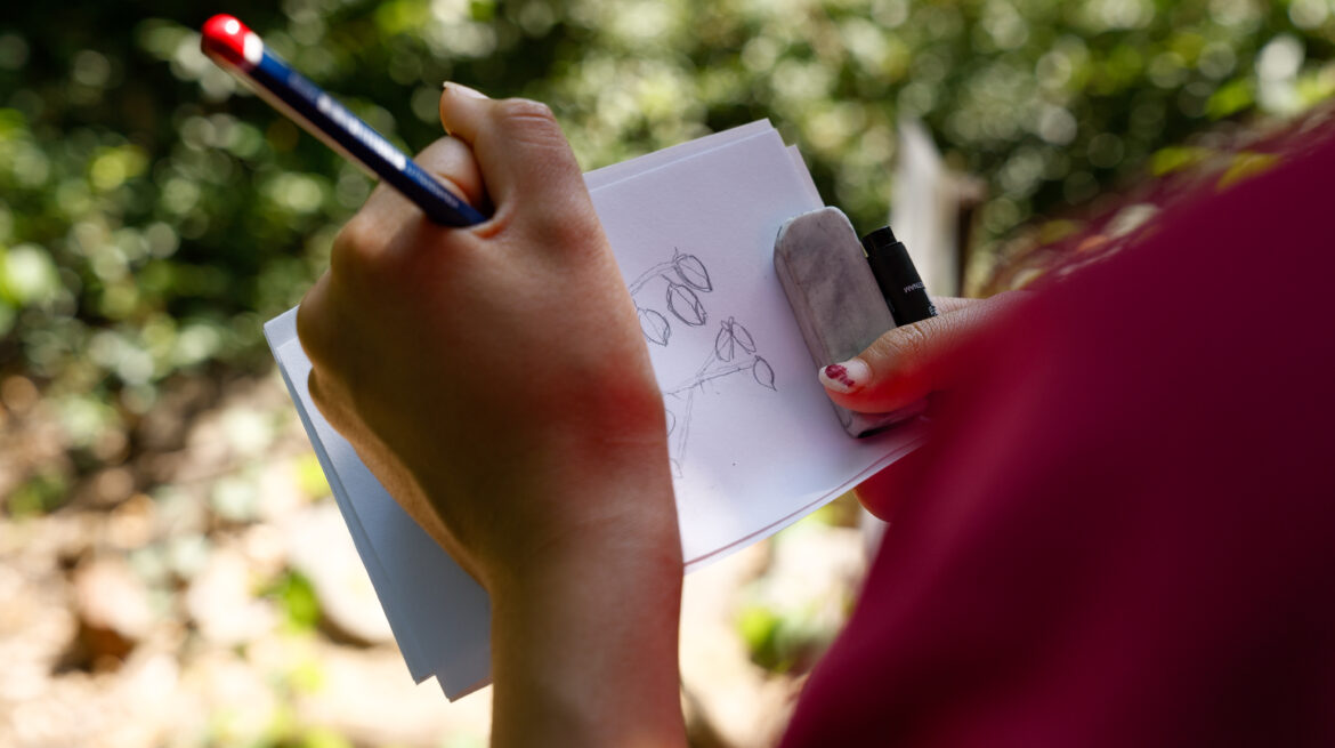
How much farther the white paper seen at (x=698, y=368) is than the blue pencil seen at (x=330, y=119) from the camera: 2.8 in.
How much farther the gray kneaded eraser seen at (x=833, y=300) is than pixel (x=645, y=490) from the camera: 2.3 in.
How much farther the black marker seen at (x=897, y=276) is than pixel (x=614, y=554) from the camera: 2.7 in.
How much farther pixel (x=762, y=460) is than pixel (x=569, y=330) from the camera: 2.0 in.
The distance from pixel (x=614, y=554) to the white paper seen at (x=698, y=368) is 3.4 in.
